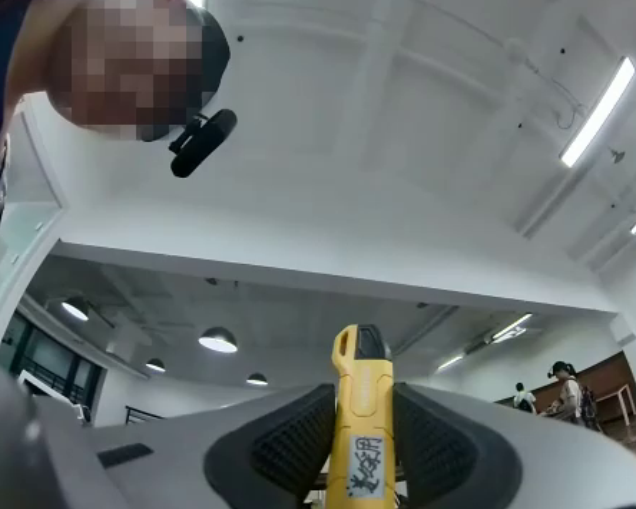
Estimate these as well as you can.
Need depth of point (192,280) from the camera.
approx. 4.505 metres

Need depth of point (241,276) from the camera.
approx. 1.635 metres

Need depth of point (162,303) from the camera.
approx. 5.146 metres

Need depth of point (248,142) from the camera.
approx. 2.528 metres

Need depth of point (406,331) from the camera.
approx. 5.616 metres

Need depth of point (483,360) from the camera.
approx. 5.340 metres

